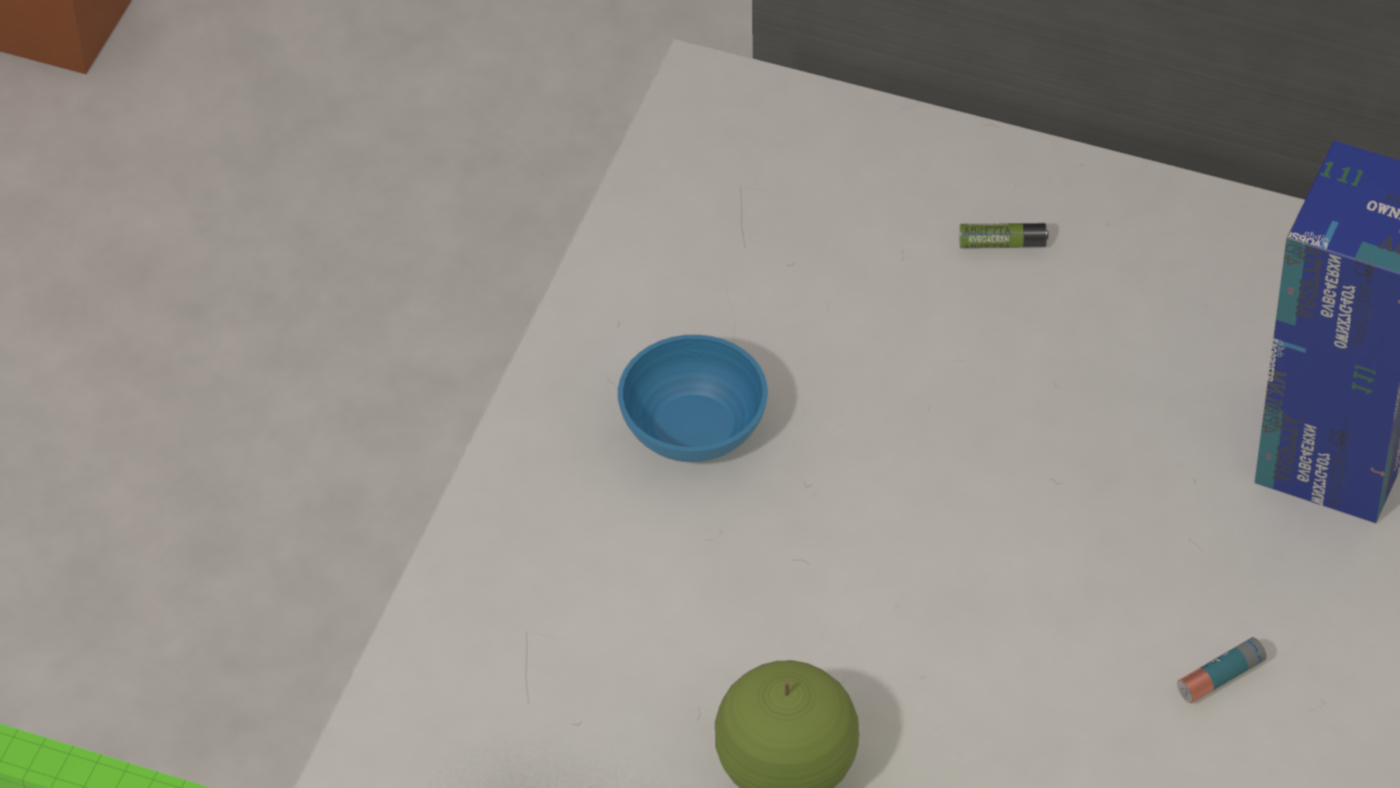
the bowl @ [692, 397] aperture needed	0.08 m
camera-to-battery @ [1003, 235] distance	2.56 m
